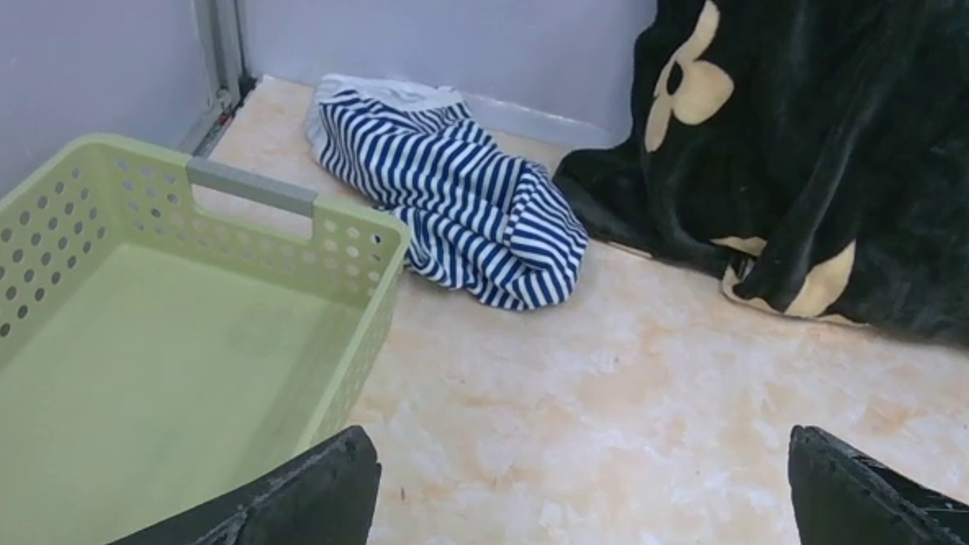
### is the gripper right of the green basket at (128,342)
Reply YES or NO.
YES

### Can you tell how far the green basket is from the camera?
That's 430 millimeters.

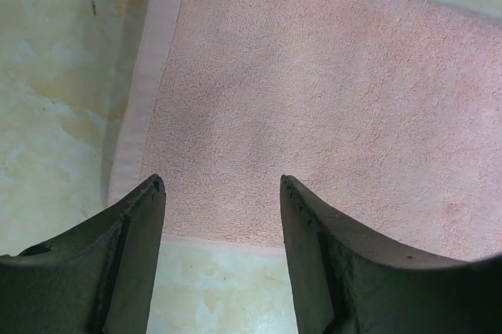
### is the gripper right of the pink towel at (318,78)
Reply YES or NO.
NO

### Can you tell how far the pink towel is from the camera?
That's 210 millimeters.

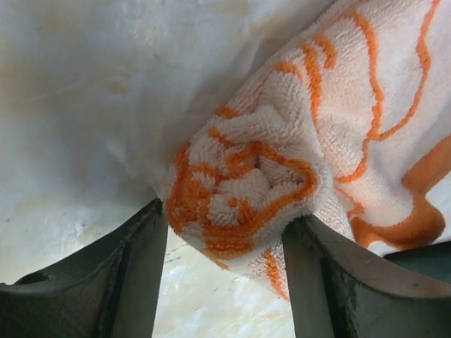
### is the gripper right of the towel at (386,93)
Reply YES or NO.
NO

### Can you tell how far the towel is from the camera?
That's 162 millimeters.

